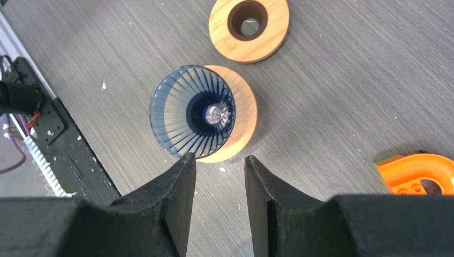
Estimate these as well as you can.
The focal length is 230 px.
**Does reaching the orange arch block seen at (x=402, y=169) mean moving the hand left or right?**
For the orange arch block seen at (x=402, y=169), it's right.

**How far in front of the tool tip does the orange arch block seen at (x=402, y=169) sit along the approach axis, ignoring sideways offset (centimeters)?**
That'd be 6.6 cm.

